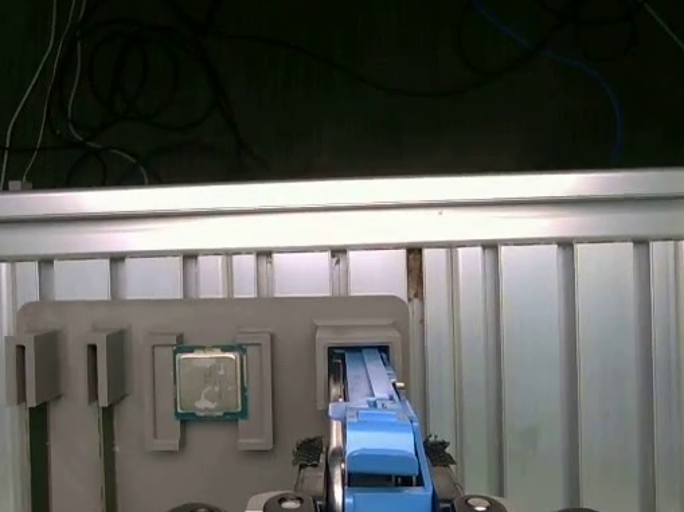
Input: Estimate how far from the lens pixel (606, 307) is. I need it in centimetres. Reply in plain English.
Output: Around 28.5 cm.
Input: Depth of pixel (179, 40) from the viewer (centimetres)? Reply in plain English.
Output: The depth is 110.7 cm.
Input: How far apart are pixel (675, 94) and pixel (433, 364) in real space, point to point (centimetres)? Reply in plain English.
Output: I'd say 114.0 cm.
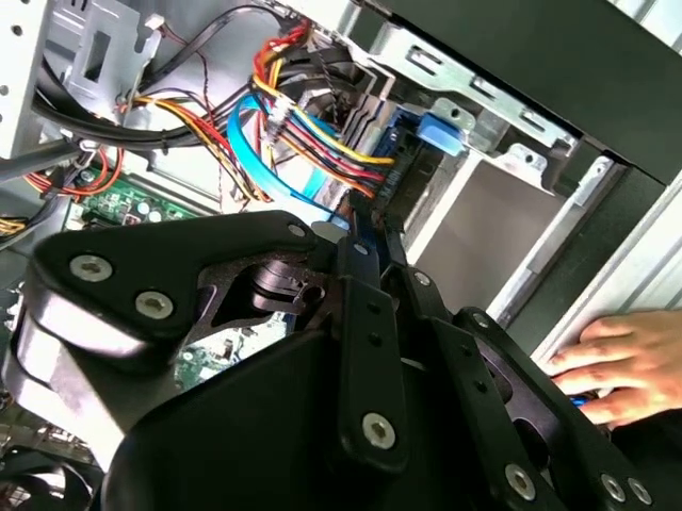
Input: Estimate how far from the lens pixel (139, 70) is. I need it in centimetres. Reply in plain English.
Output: Around 23.6 cm.
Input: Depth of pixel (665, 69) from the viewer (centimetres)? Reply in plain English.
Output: The depth is 14.4 cm.
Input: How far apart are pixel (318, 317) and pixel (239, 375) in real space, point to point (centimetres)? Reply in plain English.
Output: I'd say 3.4 cm.
